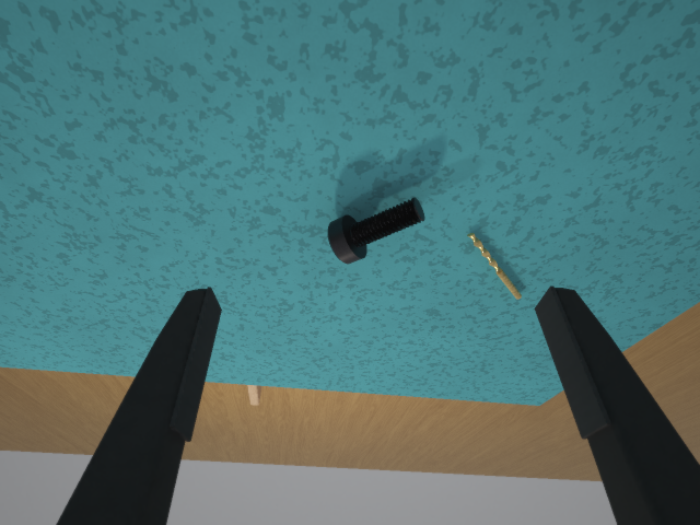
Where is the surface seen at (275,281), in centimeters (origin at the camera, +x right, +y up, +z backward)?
(-3.8, -1.0, -19.7)

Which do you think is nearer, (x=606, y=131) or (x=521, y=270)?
(x=606, y=131)

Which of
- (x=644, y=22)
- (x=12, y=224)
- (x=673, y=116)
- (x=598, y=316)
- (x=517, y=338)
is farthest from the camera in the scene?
(x=517, y=338)

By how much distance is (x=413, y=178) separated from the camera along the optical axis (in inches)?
5.70

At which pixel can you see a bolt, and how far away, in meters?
[371,230], 0.149 meters

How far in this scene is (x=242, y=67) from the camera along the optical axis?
0.114 m

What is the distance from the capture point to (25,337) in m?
0.250

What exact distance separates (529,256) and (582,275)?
1.31 inches

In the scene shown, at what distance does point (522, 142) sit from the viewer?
13.2 centimetres

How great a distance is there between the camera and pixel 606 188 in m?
0.147

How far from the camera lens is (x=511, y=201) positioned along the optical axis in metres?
0.153

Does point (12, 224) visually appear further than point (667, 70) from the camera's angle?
Yes

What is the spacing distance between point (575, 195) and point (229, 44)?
13.3 centimetres

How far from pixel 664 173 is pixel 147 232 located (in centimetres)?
20.8

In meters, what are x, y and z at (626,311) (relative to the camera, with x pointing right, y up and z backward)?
(0.153, -0.027, -0.213)

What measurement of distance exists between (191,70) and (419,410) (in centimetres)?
286.0

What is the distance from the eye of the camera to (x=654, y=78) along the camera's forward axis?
114 millimetres

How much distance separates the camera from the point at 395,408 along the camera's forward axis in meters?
2.675
